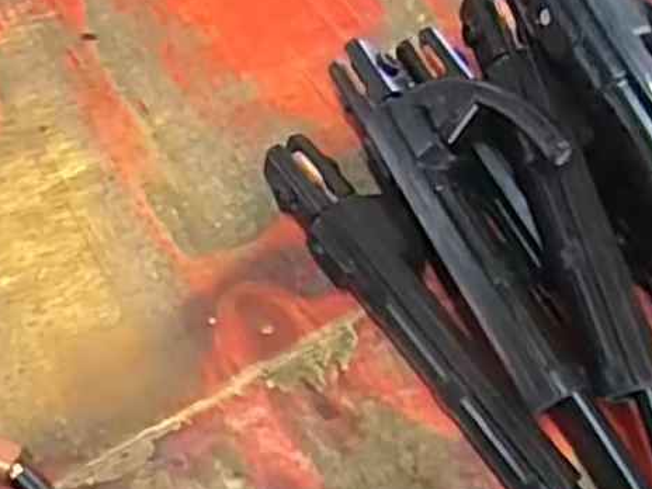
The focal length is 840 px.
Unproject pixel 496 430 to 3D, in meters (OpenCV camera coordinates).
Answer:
(0.069, 0.077, 0.354)

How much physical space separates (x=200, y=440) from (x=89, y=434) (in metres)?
0.050

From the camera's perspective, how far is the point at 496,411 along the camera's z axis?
14.02 inches

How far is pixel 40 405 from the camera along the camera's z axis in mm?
368

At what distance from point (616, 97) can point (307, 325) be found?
0.164 m

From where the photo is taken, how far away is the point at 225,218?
16.38 inches

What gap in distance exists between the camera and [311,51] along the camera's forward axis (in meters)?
0.461

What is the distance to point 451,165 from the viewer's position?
0.388m

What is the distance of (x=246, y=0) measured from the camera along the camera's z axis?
1.559ft

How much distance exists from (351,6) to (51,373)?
0.843 ft

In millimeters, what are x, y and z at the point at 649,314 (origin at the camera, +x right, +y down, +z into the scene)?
(149, 33, 409)

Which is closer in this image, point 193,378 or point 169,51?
point 193,378

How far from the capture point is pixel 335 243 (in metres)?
0.387

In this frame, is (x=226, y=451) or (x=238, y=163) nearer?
(x=226, y=451)

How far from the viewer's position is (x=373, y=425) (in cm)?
37.7

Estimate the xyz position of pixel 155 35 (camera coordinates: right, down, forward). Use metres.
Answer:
(-0.095, -0.114, 0.459)

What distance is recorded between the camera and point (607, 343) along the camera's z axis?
1.116 ft

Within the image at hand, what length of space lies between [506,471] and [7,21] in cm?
35.1

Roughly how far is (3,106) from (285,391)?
0.215 metres

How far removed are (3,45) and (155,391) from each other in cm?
21.8
